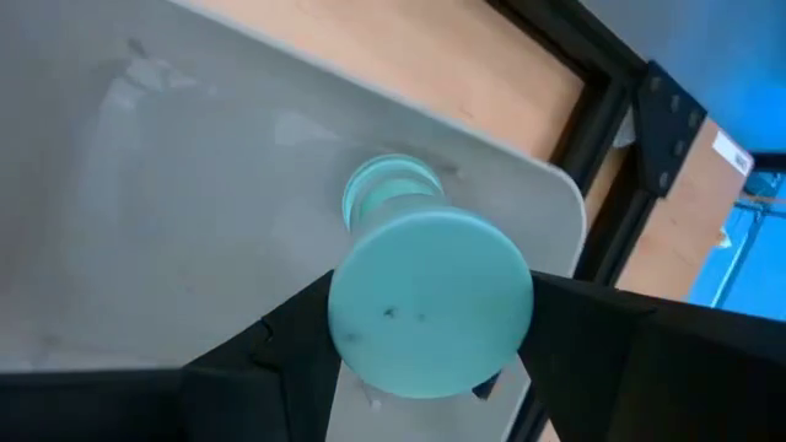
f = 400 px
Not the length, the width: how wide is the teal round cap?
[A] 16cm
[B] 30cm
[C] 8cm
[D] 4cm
D

